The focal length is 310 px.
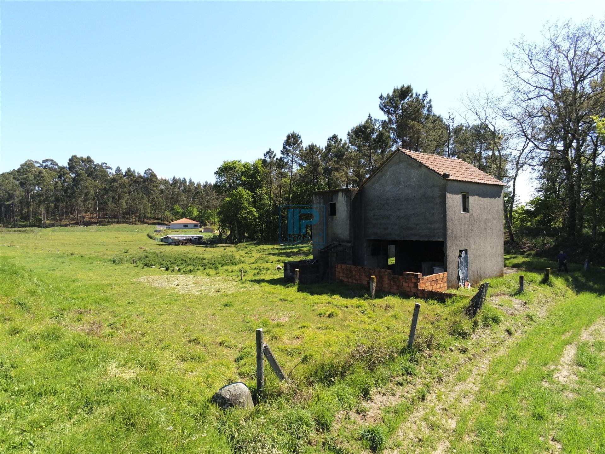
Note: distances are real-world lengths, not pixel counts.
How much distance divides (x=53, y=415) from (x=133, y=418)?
124cm

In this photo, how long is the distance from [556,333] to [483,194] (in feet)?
30.8

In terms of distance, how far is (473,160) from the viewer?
133 ft

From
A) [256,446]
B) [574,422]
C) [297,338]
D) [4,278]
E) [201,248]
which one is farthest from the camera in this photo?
[201,248]

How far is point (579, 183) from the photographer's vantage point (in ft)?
92.8

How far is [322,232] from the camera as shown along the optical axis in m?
21.2

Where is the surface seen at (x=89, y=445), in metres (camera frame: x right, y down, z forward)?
(-2.88, 2.95, 4.12)

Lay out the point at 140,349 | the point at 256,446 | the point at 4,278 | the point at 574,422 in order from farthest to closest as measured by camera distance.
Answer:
the point at 4,278
the point at 140,349
the point at 574,422
the point at 256,446

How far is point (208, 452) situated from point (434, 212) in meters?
14.5

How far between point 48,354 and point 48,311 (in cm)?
555

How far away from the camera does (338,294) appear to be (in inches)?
609

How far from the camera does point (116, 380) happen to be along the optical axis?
598 centimetres

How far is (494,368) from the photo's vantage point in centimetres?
806

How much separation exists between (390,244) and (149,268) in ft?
67.5

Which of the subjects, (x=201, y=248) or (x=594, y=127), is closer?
(x=594, y=127)

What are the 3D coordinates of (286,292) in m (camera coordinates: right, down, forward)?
(-0.85, 3.51, 16.41)

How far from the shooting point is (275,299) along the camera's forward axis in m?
15.0

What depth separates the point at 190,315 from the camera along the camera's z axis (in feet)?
41.6

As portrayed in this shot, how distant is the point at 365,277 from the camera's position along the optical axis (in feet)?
54.1

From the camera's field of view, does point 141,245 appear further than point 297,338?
Yes

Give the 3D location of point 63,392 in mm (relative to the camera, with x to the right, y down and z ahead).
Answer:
(-4221, 2917, 5406)

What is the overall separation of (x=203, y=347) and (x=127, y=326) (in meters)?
3.57

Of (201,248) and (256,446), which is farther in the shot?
(201,248)
